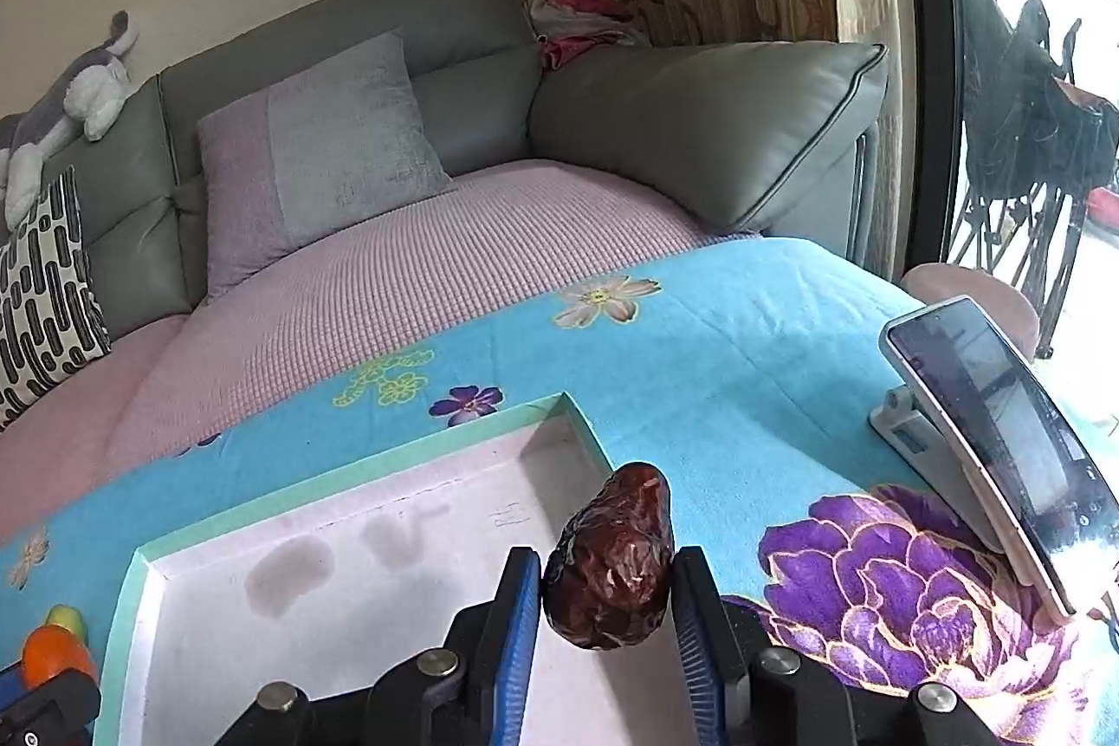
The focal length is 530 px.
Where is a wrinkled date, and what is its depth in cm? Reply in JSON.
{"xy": [604, 571], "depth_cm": 10.8}
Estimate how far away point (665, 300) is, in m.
0.375
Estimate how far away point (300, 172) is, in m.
0.606
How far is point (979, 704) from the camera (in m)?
0.140
